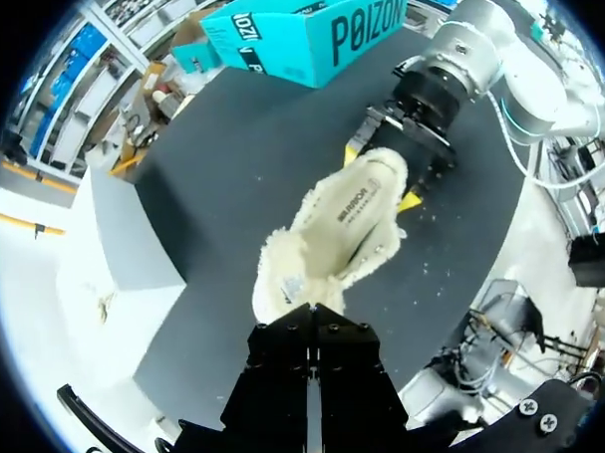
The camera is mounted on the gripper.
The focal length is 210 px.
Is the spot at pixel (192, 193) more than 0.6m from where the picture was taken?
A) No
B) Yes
A) No
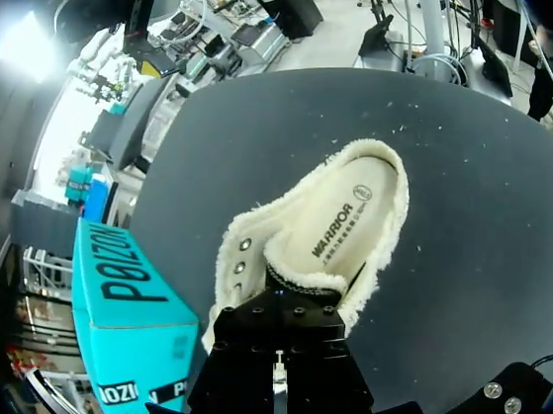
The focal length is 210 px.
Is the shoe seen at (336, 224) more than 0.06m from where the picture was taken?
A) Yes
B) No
A) Yes
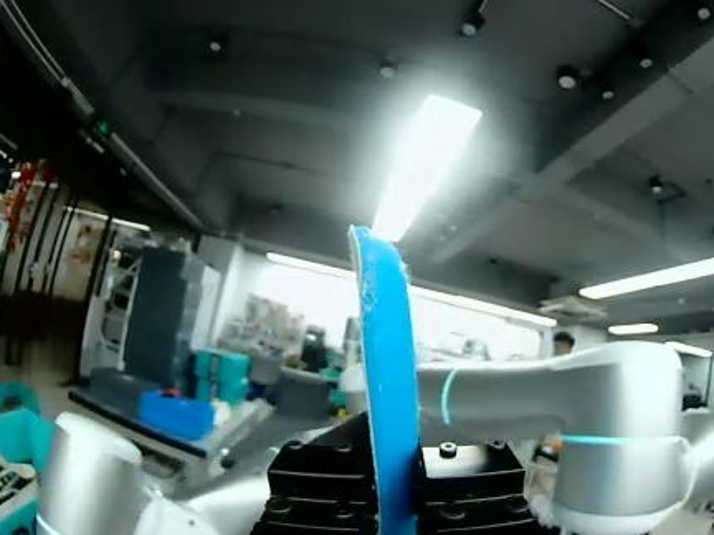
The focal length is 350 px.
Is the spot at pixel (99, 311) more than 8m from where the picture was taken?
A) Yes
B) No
B) No
